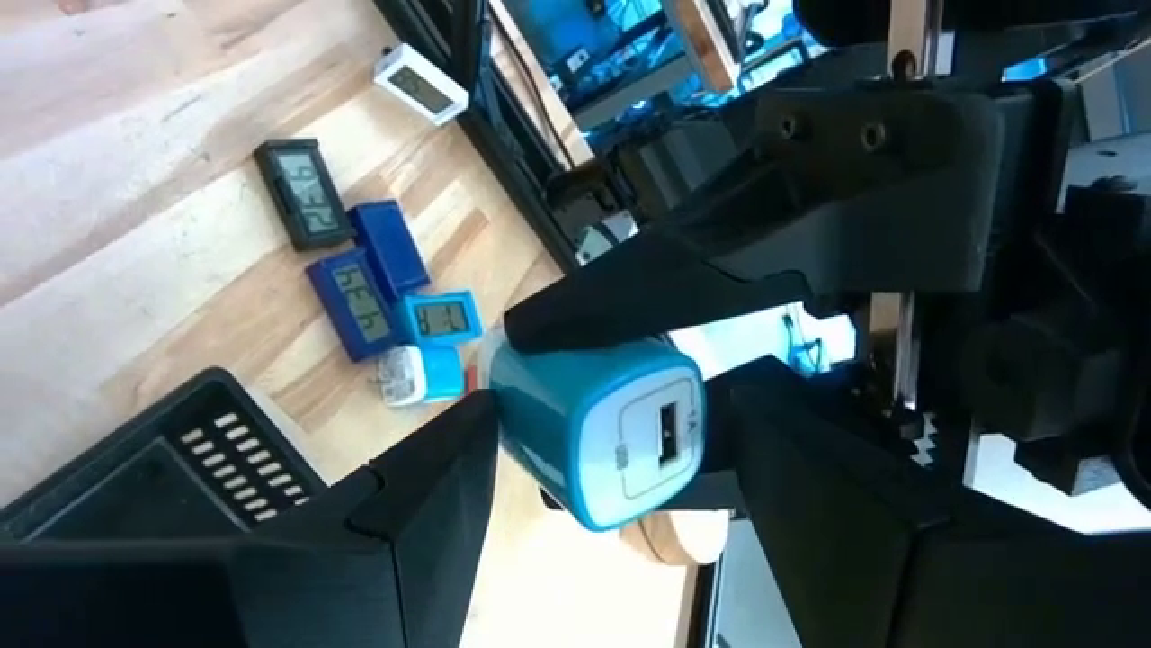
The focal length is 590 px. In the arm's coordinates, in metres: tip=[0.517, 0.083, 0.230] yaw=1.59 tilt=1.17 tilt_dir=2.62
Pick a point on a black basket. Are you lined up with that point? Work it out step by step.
Black basket: pixel (198, 470)
Spot straight below the gripper: (628, 421)
Gap right in the picture ≈ 0.004 m
Gap up in the picture ≈ 0.036 m, ignoring height (the point only appears below the landing spot because of the viewpoint)
Picture right, in the arm's axes = (cos(yaw), sin(yaw)) = (cos(1.59), sin(1.59)) = (-0.019, 1.000)
Picture up, in the arm's axes = (-sin(yaw), cos(yaw)) = (-1.000, -0.019)
Move = gap right × picture right + gap up × picture up = 0.004 × (-0.019, 1.000) + 0.036 × (-1.000, -0.019) = (-0.036, 0.003) m
Target = tip + move = (0.517, 0.083) + (-0.036, 0.003) = (0.481, 0.086) m
Distance to move = √((-0.036)² + 0.003²) = 0.036 m
Lined up (within 0.02 m)? 0.036 ≥ 0.02, so no
